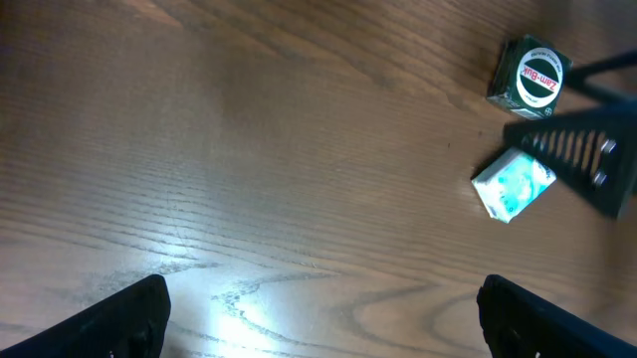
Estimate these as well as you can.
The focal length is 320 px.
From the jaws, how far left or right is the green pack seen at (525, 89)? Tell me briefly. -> Around 19.6 cm right.
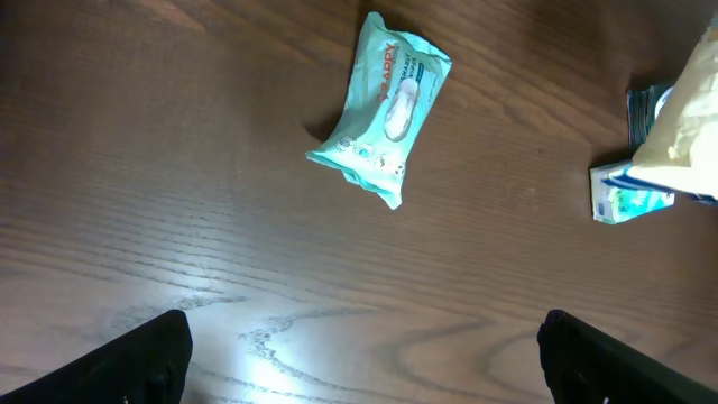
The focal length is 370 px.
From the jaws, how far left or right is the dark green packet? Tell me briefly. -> Around 26.8 cm right.
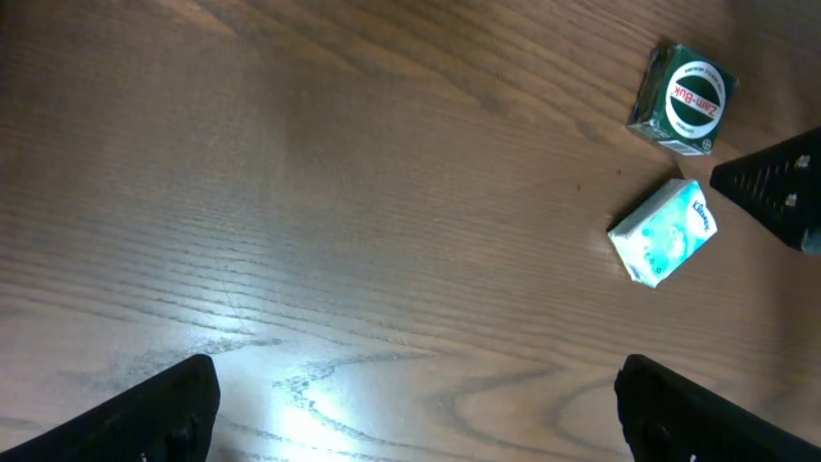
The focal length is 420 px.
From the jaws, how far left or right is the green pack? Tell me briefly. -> Around 20.4 cm right.
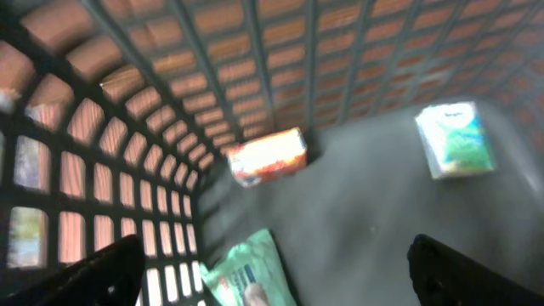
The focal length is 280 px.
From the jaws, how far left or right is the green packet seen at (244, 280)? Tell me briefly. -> Around 2.6 cm left.
